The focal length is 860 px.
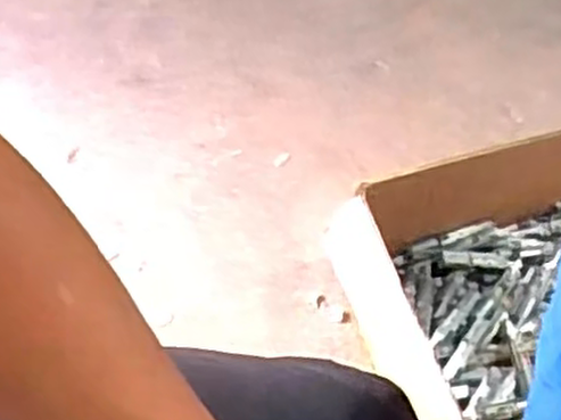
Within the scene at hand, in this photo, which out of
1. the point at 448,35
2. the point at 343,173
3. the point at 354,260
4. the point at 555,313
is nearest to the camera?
the point at 555,313

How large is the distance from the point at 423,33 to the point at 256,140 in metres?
0.35

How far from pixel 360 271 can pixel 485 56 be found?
553 millimetres

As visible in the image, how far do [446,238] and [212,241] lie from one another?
301 millimetres

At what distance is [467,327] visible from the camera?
1.00m

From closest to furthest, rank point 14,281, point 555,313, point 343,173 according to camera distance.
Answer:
point 14,281, point 555,313, point 343,173

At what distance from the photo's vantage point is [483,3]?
140.1cm

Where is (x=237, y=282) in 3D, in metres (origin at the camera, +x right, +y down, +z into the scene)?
(-0.056, 0.094, 1.097)

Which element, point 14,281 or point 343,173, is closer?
point 14,281

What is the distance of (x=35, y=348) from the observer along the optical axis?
28.3 centimetres

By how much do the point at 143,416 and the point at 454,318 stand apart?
2.538ft

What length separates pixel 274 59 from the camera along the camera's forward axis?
1.27 meters

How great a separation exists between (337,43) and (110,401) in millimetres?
1084

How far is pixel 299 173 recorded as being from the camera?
1.17 metres

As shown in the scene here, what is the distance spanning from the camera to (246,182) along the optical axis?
116.4cm

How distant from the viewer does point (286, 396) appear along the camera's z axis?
1.664 feet

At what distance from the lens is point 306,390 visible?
0.52 m

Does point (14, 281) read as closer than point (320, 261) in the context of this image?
Yes

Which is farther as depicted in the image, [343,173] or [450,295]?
[343,173]

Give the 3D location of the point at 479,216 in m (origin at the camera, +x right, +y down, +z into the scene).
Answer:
(0.242, 0.009, 1.055)

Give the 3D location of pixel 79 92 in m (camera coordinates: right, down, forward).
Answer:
(-0.293, -0.170, 1.245)

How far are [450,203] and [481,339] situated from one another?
0.535 ft

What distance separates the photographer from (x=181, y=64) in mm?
1234
